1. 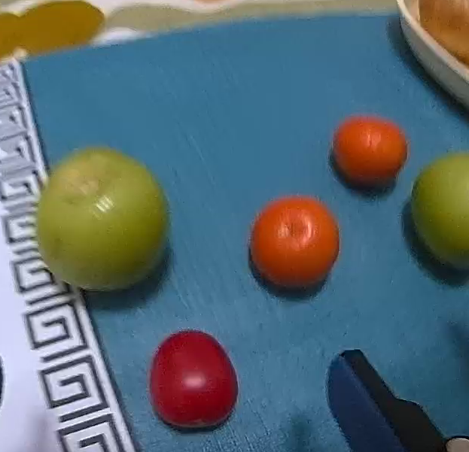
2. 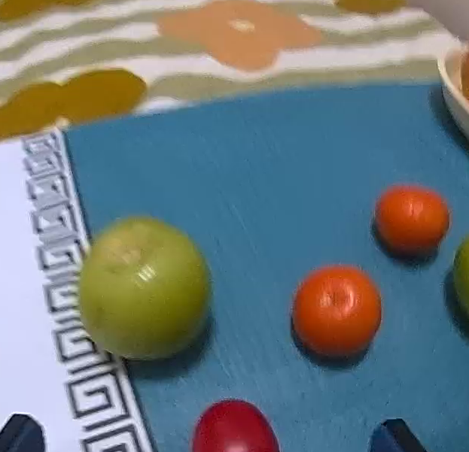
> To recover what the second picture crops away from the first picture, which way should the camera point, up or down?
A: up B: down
B
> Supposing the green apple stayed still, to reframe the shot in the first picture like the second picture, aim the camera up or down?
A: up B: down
A
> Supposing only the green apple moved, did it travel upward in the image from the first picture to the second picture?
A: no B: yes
A
